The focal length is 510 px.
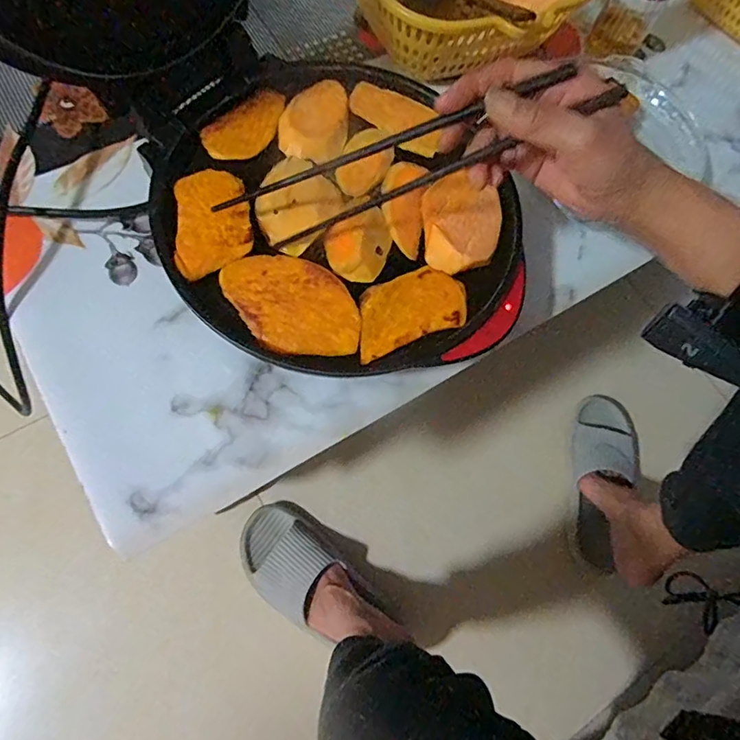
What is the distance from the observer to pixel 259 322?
359mm

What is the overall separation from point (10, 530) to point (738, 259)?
0.938m

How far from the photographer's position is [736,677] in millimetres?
607

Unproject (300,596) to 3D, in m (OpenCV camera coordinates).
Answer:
(-0.101, 0.328, 0.742)

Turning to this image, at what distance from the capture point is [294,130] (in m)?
0.423

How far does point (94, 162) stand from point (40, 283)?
0.125 metres

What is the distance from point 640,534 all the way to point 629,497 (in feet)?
0.173

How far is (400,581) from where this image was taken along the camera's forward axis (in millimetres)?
789

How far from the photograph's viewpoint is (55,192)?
1.419 feet

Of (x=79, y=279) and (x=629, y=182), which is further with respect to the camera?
(x=79, y=279)

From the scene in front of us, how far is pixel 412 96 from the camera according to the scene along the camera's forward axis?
455 millimetres

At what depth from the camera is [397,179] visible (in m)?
0.413

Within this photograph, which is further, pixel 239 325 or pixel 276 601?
pixel 276 601

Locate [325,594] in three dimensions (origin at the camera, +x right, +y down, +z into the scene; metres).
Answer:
(-0.061, 0.307, 0.701)

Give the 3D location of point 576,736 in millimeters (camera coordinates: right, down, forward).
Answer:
(282, 500, 699)

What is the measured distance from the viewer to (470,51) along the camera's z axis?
19.27 inches

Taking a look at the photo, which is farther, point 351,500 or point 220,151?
point 351,500

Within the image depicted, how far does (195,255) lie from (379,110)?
8.47 inches

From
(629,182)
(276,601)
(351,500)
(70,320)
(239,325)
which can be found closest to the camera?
(629,182)

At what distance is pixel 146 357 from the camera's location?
397mm

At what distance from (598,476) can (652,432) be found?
6.24 inches

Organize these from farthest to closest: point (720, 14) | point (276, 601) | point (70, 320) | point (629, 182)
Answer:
point (276, 601) → point (720, 14) → point (70, 320) → point (629, 182)

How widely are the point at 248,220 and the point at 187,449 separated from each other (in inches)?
6.92
